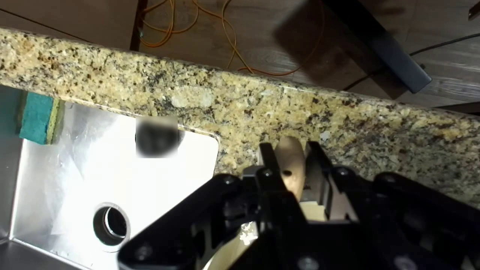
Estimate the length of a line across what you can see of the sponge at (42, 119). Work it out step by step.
Actual size ≈ 7.7 cm
Endpoints: (22, 115), (56, 123)
Apparent size = √((56 − 22)² + (123 − 115)²) = 35 px
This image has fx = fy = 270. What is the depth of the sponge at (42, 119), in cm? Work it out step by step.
Distance from the camera = focal length × actual size / apparent size = 270 × 7.7 / 35 = 59.4 cm
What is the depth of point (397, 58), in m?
1.014
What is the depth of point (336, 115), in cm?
33.6
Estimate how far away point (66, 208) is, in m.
0.642
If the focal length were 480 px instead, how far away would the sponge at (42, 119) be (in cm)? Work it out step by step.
Distance from the camera = focal length × actual size / apparent size = 480 × 7.7 / 35 = 105.6 cm
